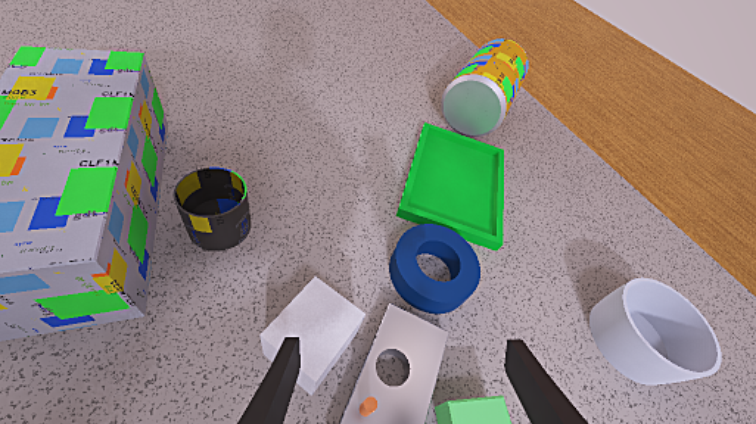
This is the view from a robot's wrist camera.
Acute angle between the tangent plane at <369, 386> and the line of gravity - 90 degrees
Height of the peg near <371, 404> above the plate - 1.5 centimeters
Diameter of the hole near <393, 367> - 2.0 centimeters
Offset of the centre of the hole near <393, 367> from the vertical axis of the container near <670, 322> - 18.3 centimeters
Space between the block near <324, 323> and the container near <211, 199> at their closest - 6.3 centimeters
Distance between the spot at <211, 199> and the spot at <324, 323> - 12.7 centimeters
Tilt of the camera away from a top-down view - 40 degrees
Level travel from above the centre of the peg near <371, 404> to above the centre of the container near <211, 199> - 14.9 centimeters
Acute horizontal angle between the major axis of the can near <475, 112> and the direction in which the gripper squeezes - 62 degrees
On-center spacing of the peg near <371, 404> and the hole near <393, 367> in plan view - 2.6 centimeters
